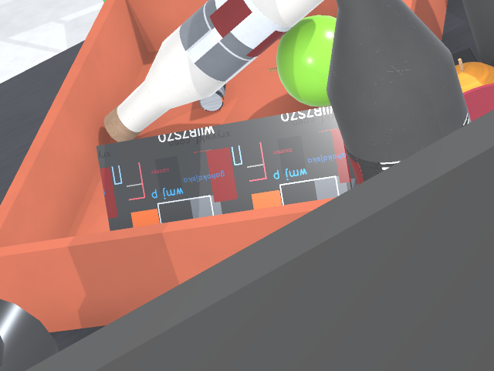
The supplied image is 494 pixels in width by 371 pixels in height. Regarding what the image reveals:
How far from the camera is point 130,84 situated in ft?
4.417

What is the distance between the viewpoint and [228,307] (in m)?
0.513

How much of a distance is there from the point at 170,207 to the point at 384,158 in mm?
248

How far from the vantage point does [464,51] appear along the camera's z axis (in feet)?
3.805

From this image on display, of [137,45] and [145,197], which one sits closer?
[145,197]

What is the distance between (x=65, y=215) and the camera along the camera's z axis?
1185 mm

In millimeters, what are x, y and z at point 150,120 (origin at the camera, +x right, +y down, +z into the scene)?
(-81, -55, 1245)

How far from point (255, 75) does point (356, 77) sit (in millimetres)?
465

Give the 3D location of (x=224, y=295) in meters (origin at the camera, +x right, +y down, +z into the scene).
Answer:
(-0.008, 0.038, 0.512)

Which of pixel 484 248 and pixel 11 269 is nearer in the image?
pixel 484 248

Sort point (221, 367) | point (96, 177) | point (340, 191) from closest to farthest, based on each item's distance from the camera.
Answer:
1. point (221, 367)
2. point (340, 191)
3. point (96, 177)

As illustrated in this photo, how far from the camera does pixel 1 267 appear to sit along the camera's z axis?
3.474 feet

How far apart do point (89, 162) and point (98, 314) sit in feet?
0.675

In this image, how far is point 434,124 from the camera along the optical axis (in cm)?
84.4

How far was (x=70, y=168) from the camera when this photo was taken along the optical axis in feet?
3.956

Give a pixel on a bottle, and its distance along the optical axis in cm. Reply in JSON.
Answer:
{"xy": [204, 57], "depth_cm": 118.0}

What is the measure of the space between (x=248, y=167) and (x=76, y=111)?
0.245m

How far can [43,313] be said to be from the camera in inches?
42.50
